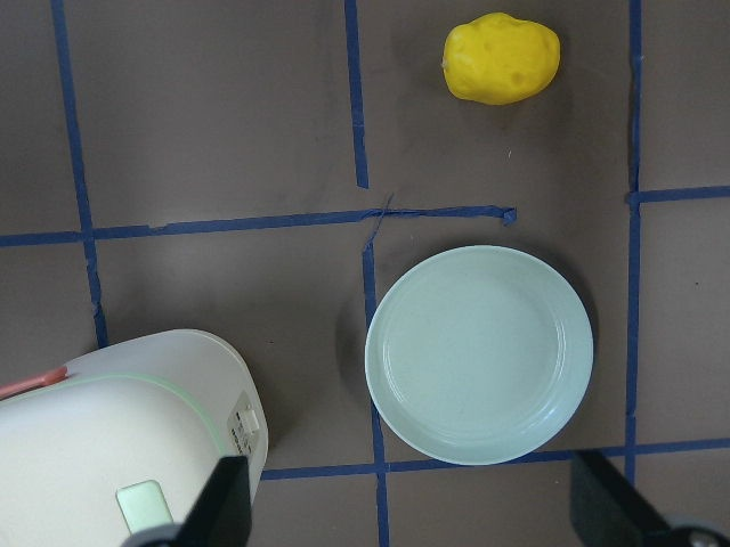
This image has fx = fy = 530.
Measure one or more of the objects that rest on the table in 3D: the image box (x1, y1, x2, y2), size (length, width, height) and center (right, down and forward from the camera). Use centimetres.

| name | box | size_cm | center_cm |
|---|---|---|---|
| light green plate | [365, 246, 593, 465] | [19.5, 19.4, 2.1] | [10.1, 7.4, 47.4] |

